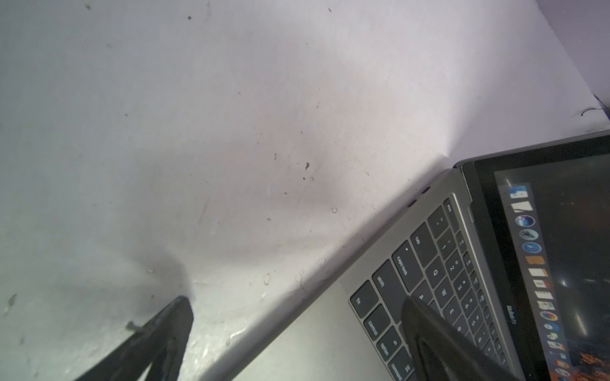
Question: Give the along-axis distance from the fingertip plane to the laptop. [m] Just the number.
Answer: 0.068

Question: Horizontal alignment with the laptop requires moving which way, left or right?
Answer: right

